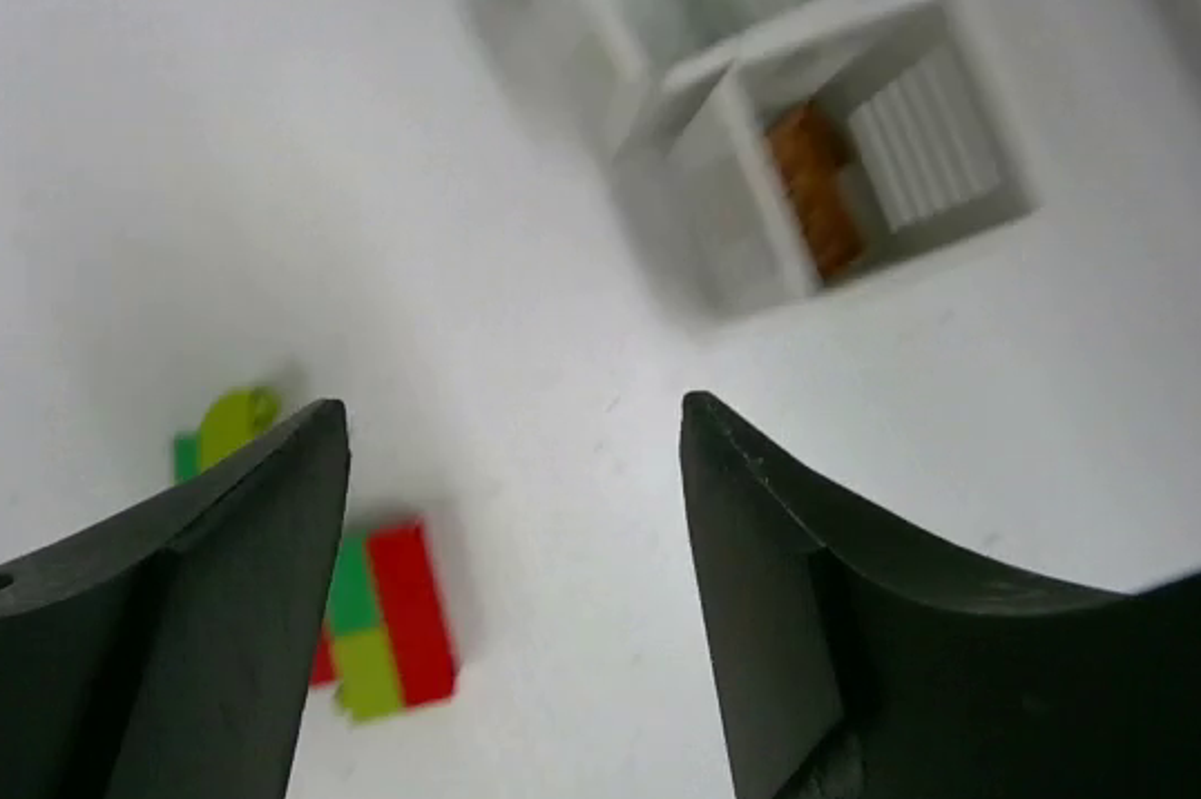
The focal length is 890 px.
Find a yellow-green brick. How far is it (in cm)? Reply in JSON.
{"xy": [369, 692], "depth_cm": 31.3}
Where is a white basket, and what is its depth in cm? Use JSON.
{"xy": [889, 63], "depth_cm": 30.7}
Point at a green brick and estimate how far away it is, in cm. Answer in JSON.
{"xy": [353, 610], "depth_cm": 31.6}
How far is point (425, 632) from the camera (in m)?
0.32
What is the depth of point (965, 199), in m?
0.30
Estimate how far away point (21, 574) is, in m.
0.08
